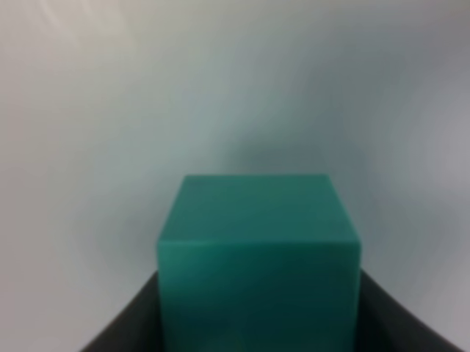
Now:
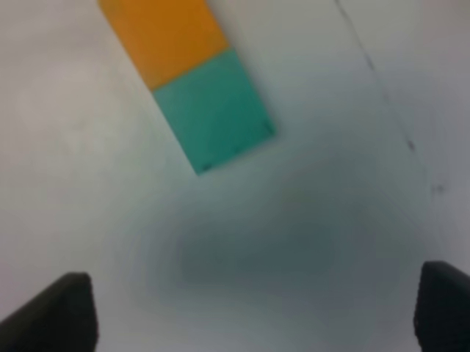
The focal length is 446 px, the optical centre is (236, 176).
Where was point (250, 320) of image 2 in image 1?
[245, 48]
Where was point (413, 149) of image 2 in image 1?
out of view
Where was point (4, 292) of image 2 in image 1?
out of view
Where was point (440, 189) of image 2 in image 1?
out of view
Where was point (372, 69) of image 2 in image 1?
out of view
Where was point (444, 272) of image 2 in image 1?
on the gripper
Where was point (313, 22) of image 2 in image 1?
out of view
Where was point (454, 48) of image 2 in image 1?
out of view
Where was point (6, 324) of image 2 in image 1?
on the gripper
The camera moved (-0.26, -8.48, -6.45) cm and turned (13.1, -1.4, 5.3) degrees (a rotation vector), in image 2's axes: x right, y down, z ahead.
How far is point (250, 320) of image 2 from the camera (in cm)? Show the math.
Match in image 1: (245, 48)
Lens distortion: small
With the camera's turn undone = (245, 48) rotated by (-13.1, 1.4, -5.3) degrees = (249, 152)
Disparity in y = 152 - 320 = -168 px
Pixels from centre = 152 - 176 = -24 px
Depth = (focal length * move down - pixels from centre * move ahead) / disparity = (446 * (-8.48) - (-24) * (-6.45)) / (-168) = (-3782.08 - 154.8) / (-168) = -3936.88 / (-168) = 23.4 cm
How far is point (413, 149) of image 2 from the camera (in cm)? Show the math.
Match in image 1: out of view, so can't triangulate
Depth ≈ 24.3 cm
